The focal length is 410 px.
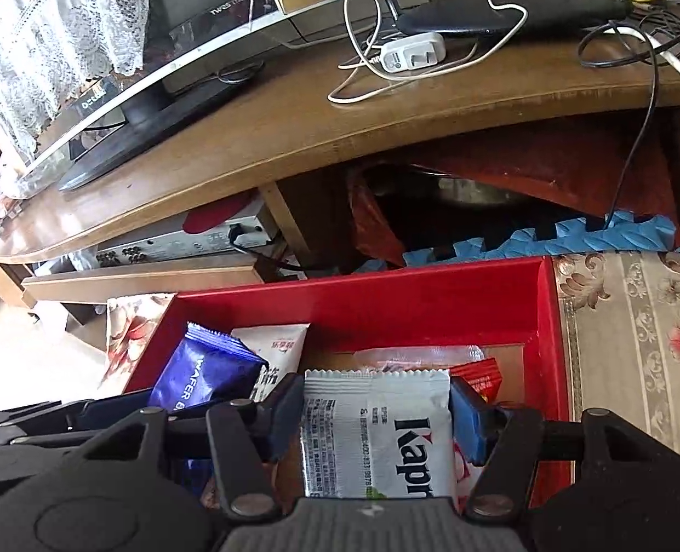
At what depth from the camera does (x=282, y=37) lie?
2.030 feet

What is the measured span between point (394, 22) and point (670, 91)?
0.293 metres

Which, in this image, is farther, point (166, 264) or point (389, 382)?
point (166, 264)

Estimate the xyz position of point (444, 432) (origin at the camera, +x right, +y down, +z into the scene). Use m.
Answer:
(0.033, 0.050, 0.122)

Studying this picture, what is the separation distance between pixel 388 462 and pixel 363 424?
1.5 centimetres

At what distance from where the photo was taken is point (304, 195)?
14.37 inches

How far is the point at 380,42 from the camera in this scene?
0.348 m

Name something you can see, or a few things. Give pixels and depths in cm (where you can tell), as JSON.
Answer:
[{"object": "clear-wrapped snack", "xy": [412, 358]}, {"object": "red bag", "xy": [481, 377]}, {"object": "white sachet", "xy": [275, 347], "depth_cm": 28.9}, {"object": "red box", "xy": [396, 292], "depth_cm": 24.8}, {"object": "white Kapr-labelled packet", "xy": [377, 435], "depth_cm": 12.6}, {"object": "blue wafer biscuit packet", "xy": [204, 374], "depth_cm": 19.6}]

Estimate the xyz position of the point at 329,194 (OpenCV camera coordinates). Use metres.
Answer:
(-0.011, -0.078, 0.387)

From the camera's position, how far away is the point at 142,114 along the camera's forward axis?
644mm

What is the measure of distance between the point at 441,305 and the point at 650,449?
0.188 m

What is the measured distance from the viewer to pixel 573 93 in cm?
20.7

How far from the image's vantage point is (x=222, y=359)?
7.71 inches

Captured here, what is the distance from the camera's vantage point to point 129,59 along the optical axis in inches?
17.27

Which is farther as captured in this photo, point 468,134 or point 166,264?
point 166,264

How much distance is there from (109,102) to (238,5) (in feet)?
0.960

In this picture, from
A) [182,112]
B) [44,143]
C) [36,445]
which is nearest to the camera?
[36,445]

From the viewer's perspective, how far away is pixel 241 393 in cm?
19.1
